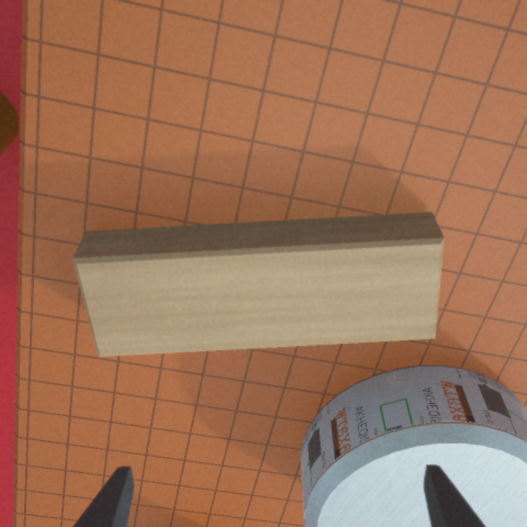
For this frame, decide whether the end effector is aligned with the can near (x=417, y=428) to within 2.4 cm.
no

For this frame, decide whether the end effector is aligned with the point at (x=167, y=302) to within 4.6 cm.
yes

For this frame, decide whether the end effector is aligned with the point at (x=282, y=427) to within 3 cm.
no

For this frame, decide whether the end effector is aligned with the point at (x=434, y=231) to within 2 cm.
no

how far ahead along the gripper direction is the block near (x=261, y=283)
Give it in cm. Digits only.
6.0

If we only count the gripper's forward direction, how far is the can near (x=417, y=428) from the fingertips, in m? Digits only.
0.048

